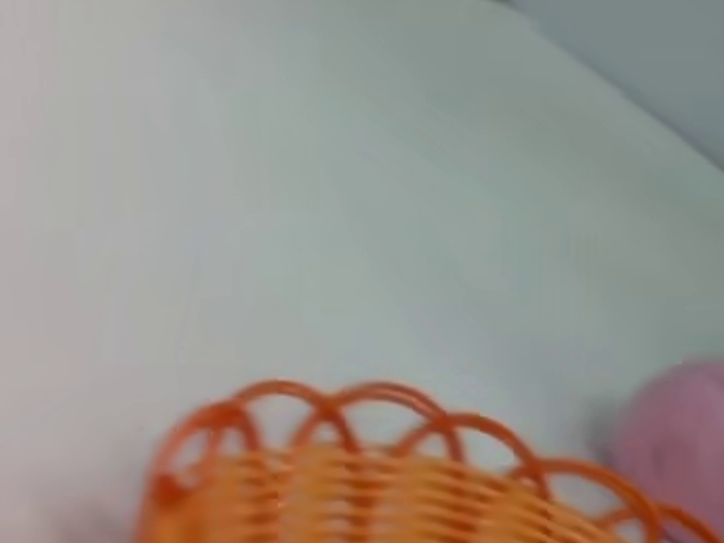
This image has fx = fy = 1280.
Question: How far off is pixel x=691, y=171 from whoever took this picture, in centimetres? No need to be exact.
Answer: Around 83 cm.

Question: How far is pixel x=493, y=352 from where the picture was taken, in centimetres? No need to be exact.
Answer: Estimated at 47 cm.

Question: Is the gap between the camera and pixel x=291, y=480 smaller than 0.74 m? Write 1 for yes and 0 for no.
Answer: 1

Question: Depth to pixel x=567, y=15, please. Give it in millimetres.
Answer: That's 907 mm.

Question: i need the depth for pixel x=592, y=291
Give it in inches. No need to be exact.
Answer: Close to 22 in.

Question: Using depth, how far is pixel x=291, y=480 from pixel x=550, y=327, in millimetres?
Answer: Roughly 230 mm.

